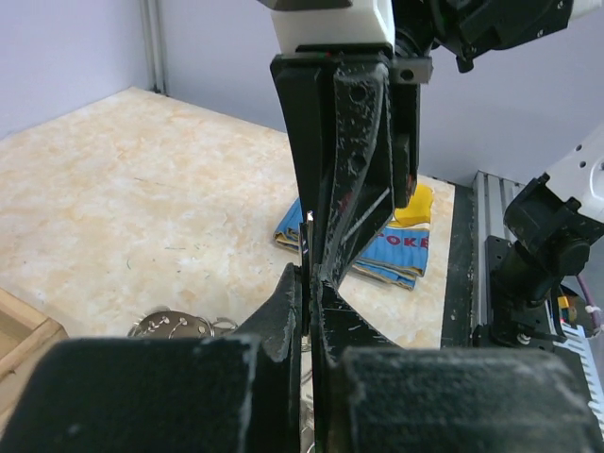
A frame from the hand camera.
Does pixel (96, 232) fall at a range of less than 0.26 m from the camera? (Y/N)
N.

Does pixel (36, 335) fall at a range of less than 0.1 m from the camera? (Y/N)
N.

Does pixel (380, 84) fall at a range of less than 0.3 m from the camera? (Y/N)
Y.

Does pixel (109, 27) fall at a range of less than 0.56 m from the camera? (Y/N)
N.

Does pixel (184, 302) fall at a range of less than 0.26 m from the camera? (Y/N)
N.

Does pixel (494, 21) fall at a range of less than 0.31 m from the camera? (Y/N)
Y.

